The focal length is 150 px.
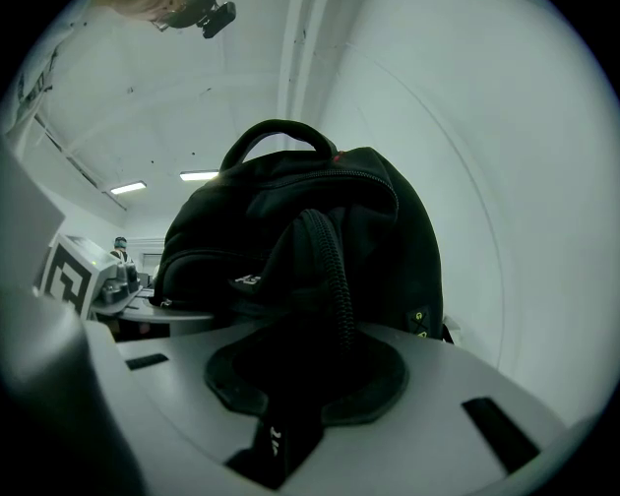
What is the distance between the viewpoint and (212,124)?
1.657 metres

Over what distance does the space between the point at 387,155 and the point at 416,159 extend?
0.564 ft

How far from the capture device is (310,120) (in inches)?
64.35

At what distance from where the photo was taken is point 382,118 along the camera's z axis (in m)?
0.499

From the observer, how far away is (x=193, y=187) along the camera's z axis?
2846mm

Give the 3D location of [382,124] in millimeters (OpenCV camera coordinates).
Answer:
(324, -554, 510)

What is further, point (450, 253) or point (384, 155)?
point (384, 155)

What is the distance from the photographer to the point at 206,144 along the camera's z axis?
1994 millimetres

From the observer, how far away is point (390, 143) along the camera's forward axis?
1.606 feet

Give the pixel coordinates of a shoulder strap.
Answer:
(281, 430)

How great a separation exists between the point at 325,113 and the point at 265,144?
135.5 cm

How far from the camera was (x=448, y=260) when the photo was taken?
12.27 inches

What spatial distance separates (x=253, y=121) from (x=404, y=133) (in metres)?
2.367

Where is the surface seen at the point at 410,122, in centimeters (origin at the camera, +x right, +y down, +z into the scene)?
(35.2, -43.9, 36.3)

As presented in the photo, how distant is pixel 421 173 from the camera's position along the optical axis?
0.375 m

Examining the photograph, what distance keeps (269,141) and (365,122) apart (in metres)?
2.154
